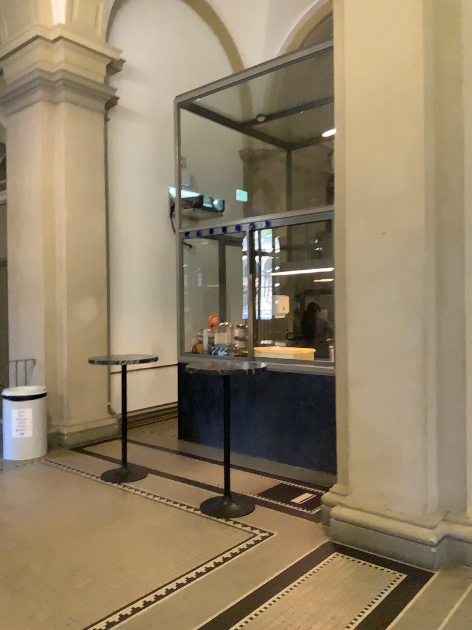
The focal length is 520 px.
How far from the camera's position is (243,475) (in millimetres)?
4840

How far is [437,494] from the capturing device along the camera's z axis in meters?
3.31

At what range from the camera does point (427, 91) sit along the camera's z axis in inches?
129

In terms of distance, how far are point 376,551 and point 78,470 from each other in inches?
115

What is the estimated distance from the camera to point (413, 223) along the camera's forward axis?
327 cm

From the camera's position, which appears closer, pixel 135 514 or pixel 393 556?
pixel 393 556

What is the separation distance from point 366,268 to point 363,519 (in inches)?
64.3

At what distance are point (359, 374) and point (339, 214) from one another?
1.11 metres

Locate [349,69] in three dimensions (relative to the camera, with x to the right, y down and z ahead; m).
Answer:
(0.78, -1.62, 3.56)

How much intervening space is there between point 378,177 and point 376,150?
0.18 metres

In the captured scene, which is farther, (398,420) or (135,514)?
(135,514)

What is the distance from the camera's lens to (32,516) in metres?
3.92

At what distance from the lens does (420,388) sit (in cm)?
328

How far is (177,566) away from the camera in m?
3.15

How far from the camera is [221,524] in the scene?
377 centimetres

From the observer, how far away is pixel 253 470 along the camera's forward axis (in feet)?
16.3

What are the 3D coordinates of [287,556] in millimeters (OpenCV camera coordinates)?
(328, 1545, 3266)

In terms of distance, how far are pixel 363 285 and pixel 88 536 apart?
8.29ft

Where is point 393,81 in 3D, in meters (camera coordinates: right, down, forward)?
(1.01, -1.45, 3.34)

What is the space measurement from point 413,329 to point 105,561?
2.38 m
